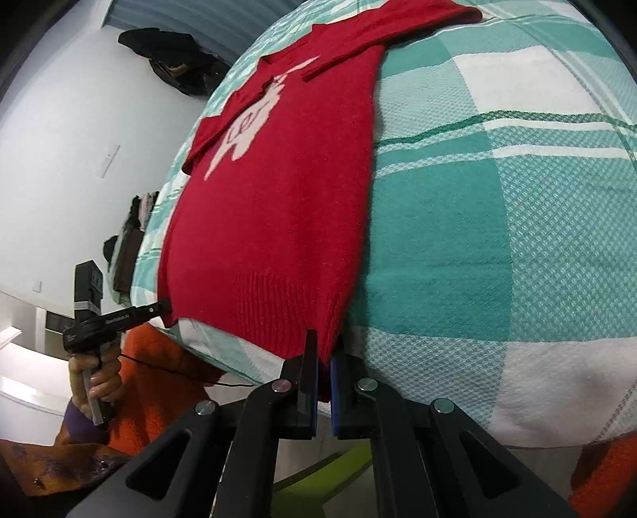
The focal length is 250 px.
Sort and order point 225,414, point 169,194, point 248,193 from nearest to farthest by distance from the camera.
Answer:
point 225,414 → point 248,193 → point 169,194

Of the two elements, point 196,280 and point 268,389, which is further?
point 196,280

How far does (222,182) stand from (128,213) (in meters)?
1.745

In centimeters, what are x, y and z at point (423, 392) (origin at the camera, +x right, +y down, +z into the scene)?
(4.0, 4.6, 8.2)

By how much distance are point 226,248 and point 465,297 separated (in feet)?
0.490

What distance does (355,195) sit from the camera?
3.98 inches

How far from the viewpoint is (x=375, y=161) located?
4.08 inches

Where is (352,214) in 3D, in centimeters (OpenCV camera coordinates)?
(1.3, -2.5, 10.0)

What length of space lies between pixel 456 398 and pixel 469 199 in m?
0.073

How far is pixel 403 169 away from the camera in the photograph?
9.4 cm

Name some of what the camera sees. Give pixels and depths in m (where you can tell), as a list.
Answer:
- bedspread (498, 199): 0.066 m
- sweater (278, 191): 0.134 m
- white wall (59, 140)

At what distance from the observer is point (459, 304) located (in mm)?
72

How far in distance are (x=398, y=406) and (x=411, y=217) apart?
66 mm

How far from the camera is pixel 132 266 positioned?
3.804 feet

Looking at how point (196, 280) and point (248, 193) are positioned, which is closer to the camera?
point (248, 193)

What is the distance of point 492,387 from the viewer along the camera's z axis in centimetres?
6.5

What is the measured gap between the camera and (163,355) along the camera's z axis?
341mm

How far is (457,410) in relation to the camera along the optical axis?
0.193ft
